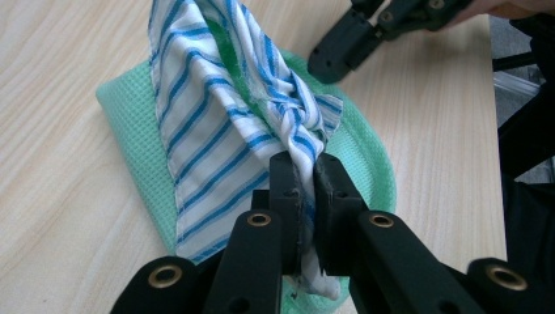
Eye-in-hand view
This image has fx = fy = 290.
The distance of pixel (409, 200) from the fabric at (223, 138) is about 133 millimeters.
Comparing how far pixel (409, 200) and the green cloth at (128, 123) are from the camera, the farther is pixel (409, 200).
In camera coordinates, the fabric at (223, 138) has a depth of 117 millimeters.
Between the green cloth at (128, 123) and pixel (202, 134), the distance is 63 millimeters.
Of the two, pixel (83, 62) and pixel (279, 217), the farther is pixel (83, 62).
